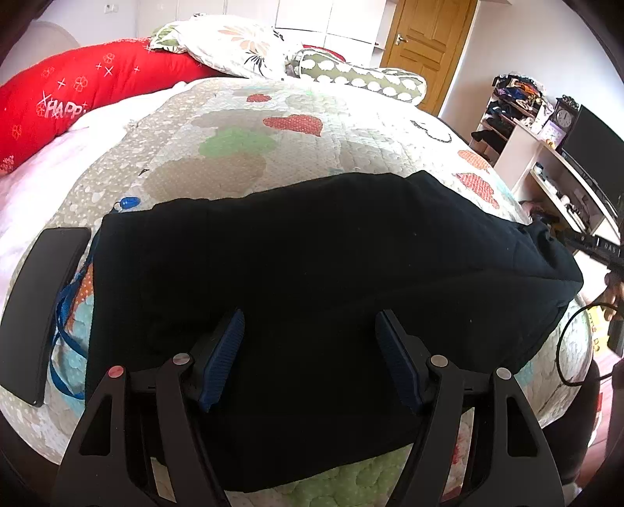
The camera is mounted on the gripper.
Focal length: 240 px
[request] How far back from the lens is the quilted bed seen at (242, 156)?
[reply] Roughly 24.0 cm
